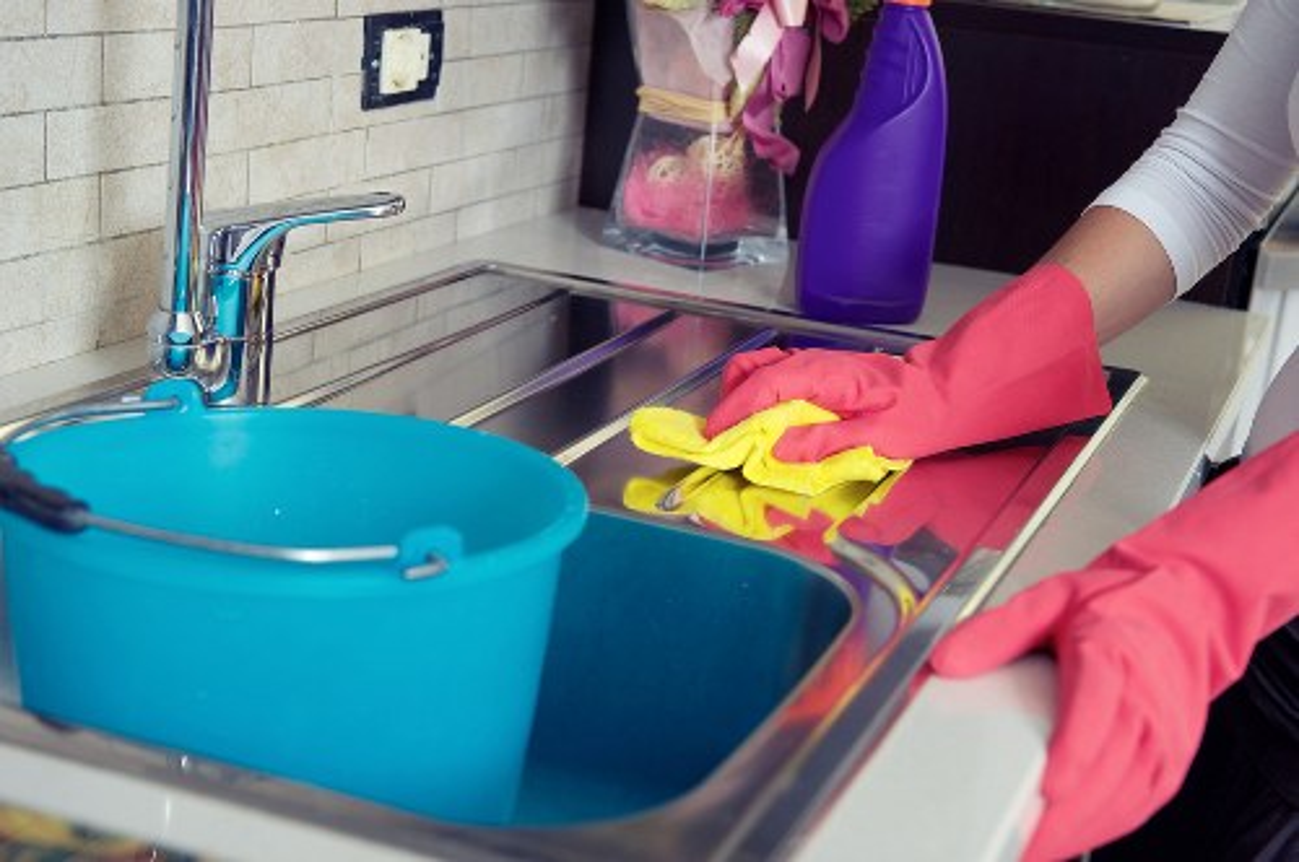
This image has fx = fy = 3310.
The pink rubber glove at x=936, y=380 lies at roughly 6.4 feet from the camera.
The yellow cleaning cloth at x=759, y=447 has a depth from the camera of 6.2 feet.
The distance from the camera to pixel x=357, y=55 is 7.2 feet.
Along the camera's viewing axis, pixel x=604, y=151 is 8.5 feet out.
